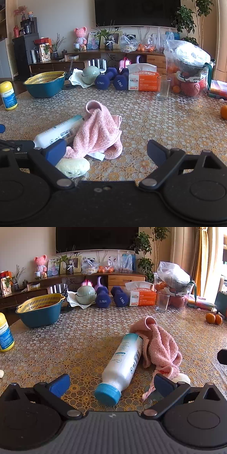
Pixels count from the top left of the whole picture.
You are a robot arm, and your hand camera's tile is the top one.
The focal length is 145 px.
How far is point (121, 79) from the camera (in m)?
0.575
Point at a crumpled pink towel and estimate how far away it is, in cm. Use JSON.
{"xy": [99, 132], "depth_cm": 28.1}
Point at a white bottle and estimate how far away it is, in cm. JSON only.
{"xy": [58, 130], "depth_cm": 29.7}
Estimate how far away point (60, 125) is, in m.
0.307
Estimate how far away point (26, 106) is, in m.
0.519
